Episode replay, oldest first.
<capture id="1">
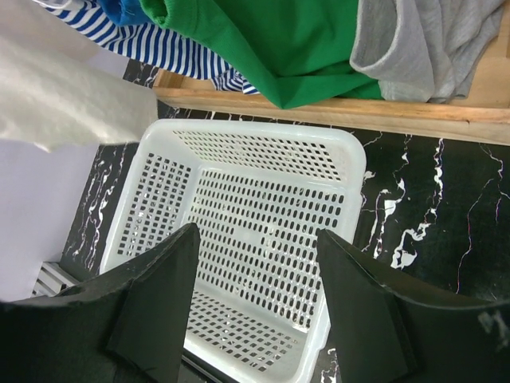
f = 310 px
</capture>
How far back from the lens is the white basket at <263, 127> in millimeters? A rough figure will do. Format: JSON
{"estimate_mm": 359}

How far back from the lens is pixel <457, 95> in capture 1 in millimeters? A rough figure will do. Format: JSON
{"estimate_mm": 342}

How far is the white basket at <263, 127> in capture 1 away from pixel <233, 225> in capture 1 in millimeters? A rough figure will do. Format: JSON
{"estimate_mm": 174}

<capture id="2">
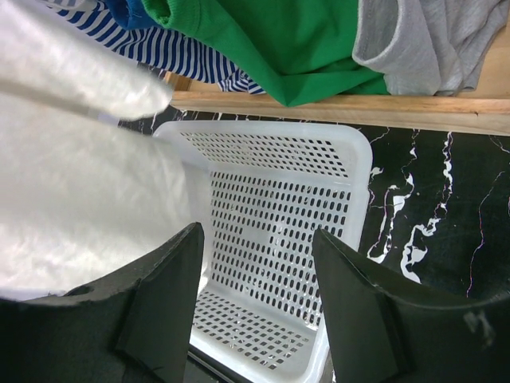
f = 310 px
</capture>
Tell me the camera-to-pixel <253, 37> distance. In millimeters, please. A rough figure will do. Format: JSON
{"estimate_mm": 290}

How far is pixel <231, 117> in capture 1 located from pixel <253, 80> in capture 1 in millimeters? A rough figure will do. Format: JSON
{"estimate_mm": 257}

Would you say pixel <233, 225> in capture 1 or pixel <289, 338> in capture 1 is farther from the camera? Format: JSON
{"estimate": "pixel <233, 225> in capture 1"}

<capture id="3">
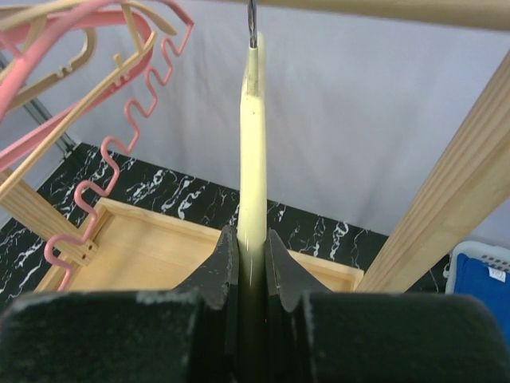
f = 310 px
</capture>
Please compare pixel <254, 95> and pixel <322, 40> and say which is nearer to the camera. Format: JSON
{"estimate": "pixel <254, 95>"}

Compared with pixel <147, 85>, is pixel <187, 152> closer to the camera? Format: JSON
{"estimate": false}

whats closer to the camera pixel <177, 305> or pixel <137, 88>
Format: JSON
{"estimate": "pixel <177, 305>"}

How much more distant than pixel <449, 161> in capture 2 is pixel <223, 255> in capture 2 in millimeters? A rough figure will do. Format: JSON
{"estimate_mm": 140}

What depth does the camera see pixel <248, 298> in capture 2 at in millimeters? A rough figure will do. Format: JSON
{"estimate_mm": 439}

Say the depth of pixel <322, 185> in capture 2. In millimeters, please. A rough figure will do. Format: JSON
{"estimate_mm": 417}

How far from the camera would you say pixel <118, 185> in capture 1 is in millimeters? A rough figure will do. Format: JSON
{"estimate_mm": 668}

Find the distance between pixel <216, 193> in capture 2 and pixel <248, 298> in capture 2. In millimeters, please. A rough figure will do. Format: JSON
{"estimate_mm": 179}

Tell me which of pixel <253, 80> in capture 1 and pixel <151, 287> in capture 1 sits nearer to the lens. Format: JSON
{"estimate": "pixel <151, 287> in capture 1"}

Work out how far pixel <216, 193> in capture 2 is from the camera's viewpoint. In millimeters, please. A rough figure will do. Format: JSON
{"estimate_mm": 521}

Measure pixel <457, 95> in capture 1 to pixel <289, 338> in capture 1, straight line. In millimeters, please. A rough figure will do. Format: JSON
{"estimate_mm": 337}

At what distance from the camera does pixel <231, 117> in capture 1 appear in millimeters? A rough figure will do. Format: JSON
{"estimate_mm": 539}

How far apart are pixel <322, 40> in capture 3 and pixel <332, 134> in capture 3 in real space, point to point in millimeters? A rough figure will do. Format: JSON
{"estimate_mm": 151}

